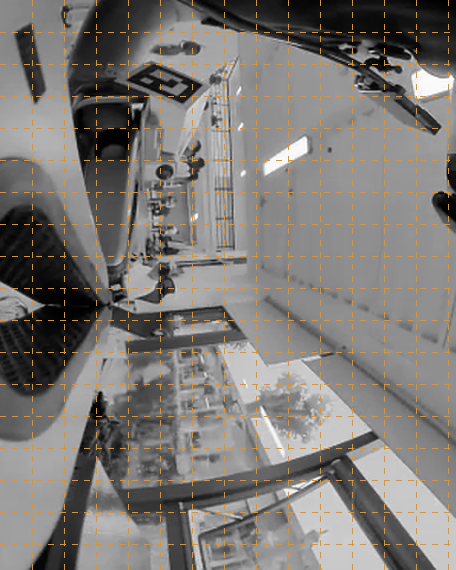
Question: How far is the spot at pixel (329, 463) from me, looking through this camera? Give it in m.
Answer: 0.9

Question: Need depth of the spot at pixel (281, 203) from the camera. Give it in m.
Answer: 3.4

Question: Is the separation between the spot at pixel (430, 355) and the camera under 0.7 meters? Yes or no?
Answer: no

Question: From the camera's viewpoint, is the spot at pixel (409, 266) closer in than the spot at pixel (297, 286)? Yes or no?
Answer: yes

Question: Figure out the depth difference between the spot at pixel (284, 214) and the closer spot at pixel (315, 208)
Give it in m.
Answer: 0.7

